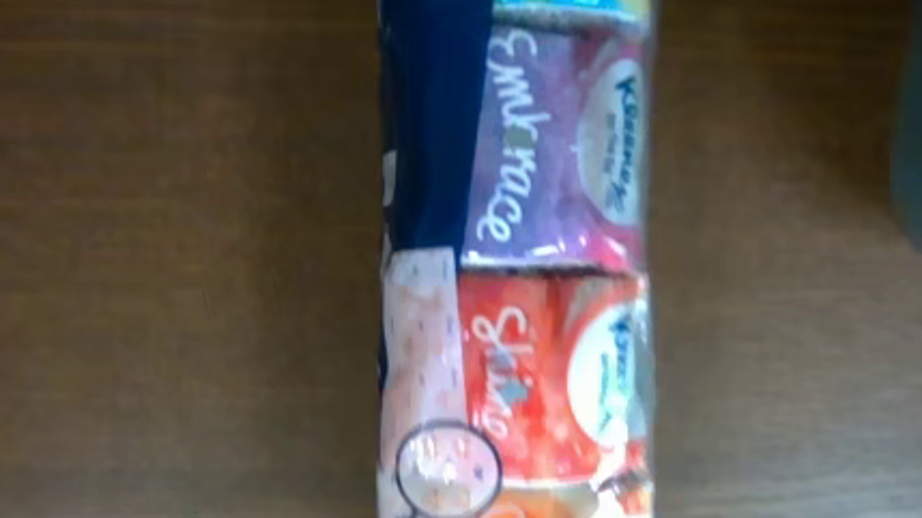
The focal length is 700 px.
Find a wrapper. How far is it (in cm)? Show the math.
Location: (516, 340)
Edge pixels: (383, 321), (650, 321)
Size in pixels = 650 − 383 = 267 px
Actual size ≈ 6.5 cm
Depth = focal length × actual size ÷ size in pixels = 700 × 6.5 ÷ 267 = 17.0 cm
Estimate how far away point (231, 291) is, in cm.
21.7
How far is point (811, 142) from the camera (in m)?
0.22
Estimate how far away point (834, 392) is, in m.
0.23
